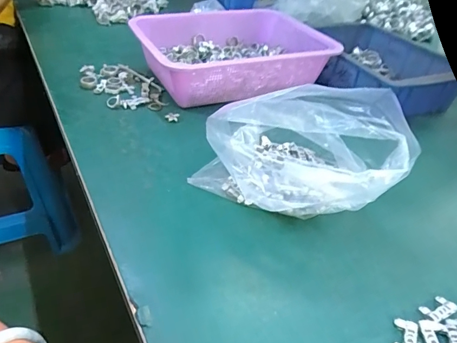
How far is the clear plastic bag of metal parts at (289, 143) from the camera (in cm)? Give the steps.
Edge pixels: (206, 139), (420, 148)
True size ≈ 22.4 cm
Apparent size = √((420 − 206)² + (148 − 139)²) = 214 px
Focal length ≈ 370 px
Distance from the camera = focal length × true size / apparent size = 370 × 22.4 / 214 = 38.7 cm
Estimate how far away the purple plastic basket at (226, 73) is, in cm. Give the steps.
Edge pixels: (146, 62), (343, 48)
True size ≈ 33.2 cm
Apparent size = √((343 − 146)² + (62 − 48)²) = 197 px
Distance from the camera = focal length × true size / apparent size = 370 × 33.2 / 197 = 62.4 cm
